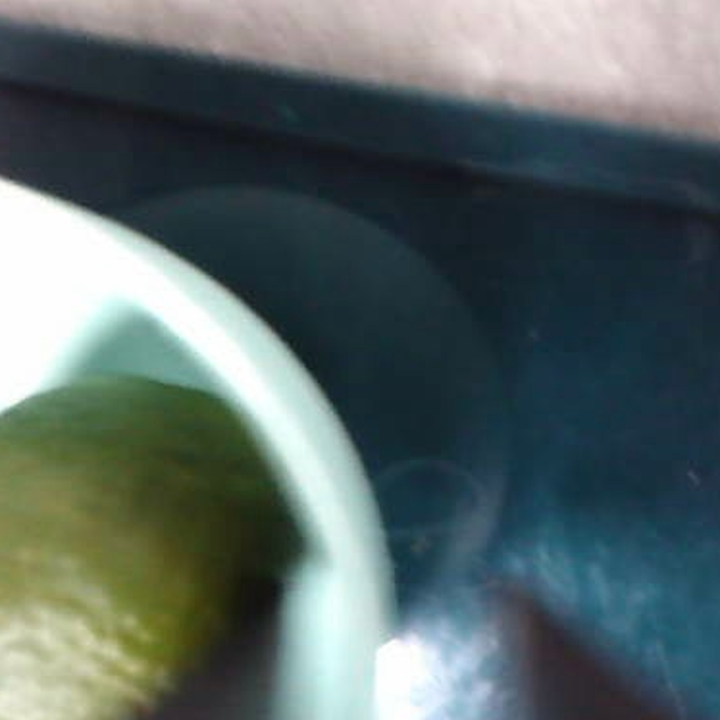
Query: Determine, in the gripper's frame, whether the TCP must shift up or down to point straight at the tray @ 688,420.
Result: The gripper should go up.
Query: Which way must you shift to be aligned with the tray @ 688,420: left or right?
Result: Should be right.
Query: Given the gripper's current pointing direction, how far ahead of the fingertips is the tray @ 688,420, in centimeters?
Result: Around 1.4 cm forward.
